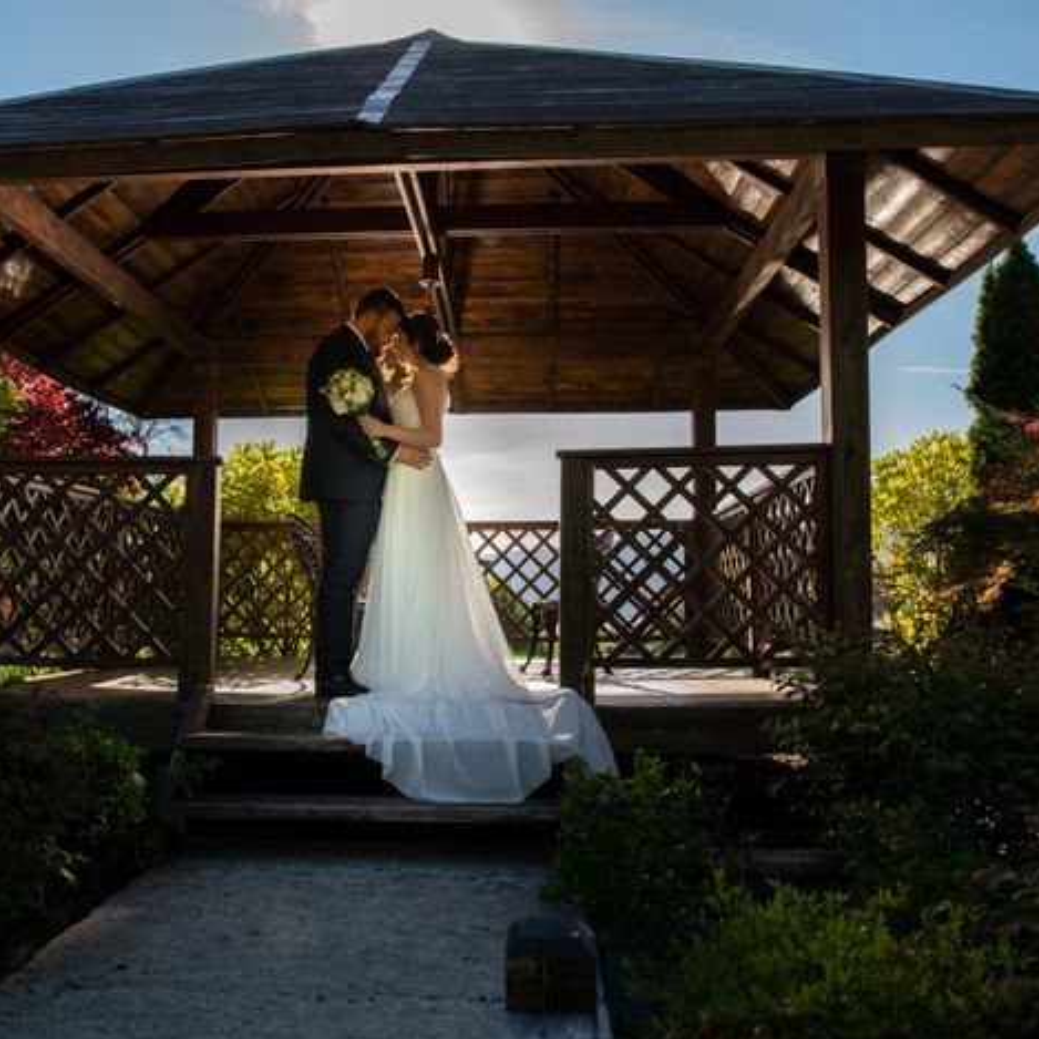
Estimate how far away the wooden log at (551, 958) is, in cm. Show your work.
Edges: (553, 914), (552, 1015)
Actual span: about 15.6 cm
Apparent span = sqrt((553 - 552)^2 + (1015 - 914)^2) = 101 px
Focal length: about 1190 px
Depth = focal length * actual span / apparent span = 1190 * 15.6 / 101 = 183.8 cm
